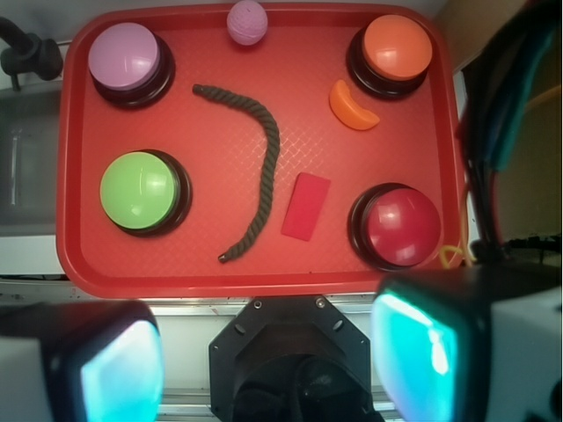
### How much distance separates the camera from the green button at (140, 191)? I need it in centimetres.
In this image, the depth of the green button at (140, 191) is roughly 25.0 centimetres.

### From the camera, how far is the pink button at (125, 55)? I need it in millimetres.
The range from the camera to the pink button at (125, 55) is 264 millimetres.

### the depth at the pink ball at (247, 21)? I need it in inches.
In camera coordinates, the pink ball at (247, 21) has a depth of 10.7 inches.

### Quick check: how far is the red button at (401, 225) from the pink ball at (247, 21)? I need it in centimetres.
Taking depth into account, the red button at (401, 225) and the pink ball at (247, 21) are 24.1 centimetres apart.

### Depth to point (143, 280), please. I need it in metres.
Point (143, 280) appears at a camera distance of 0.276 metres.

